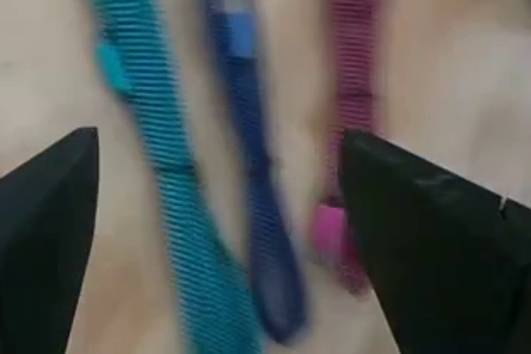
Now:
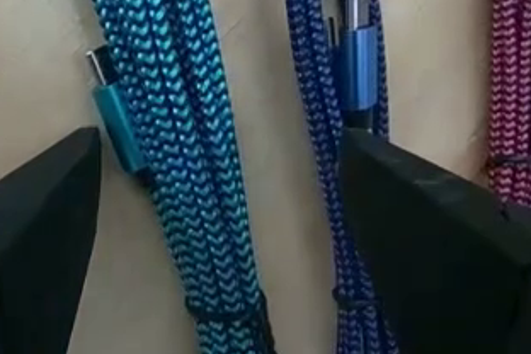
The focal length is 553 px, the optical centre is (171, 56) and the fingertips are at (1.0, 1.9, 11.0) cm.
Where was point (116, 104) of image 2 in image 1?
[111, 54]
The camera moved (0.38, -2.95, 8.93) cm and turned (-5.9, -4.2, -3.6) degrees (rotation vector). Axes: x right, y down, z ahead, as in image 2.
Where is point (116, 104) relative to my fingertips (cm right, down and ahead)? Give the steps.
Match in image 1: (111, 54)
Lens distortion: small
With the camera's turn undone = (111, 54) rotated by (5.9, 4.2, 3.6) degrees = (154, -6)
Parallax in y = -6 − 104 = -110 px
Pixels from centre = -6 − 56 = -62 px
Depth = (focal length × move down − pixels from centre × move ahead) / parallax = (553 × (-2.95) − (-62) × 8.93) / (-110) = (-1631.35 − (-553.66)) / (-110) = -1077.69 / (-110) = 9.8 cm
Right of the camera = (x − centre x) × depth / focal length = (116 − 171) × 9.8 / 553 = -1.0 cm
Down from the camera = (y − centre y) × depth / focal length = (104 − 56) × 9.8 / 553 = 0.9 cm
From the fingertips = (right, down, depth) − fingertips = (-1.0, 0.9, 9.8) − (1.0, 1.9, 11.0) = (-2.0, -1.0, -1.2) cm
Between the fingers? maybe
